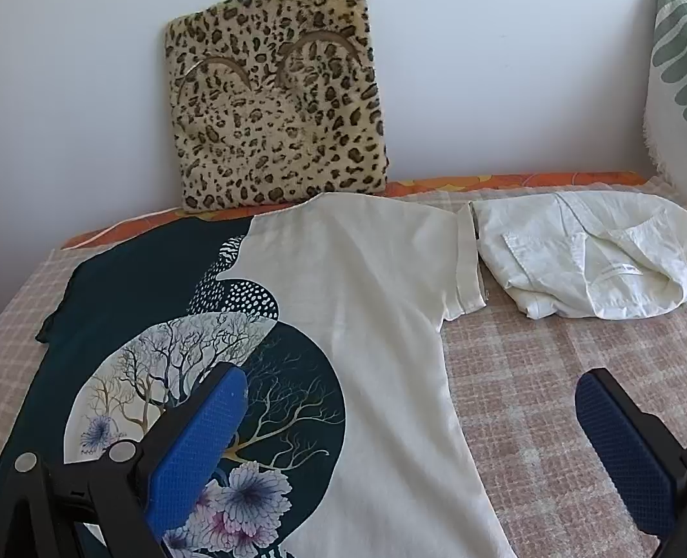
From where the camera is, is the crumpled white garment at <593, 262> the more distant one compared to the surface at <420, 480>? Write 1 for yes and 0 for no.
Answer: 1
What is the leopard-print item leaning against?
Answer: The wall
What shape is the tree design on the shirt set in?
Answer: A circle
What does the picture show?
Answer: A gripper's two blue-padded fingers are over a bed with a dark green and cream top laid out, a folded white garment beside it and a leopard-print item against the wall.
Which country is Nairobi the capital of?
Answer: Kenya
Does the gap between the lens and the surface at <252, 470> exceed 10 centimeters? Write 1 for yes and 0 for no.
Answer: 1
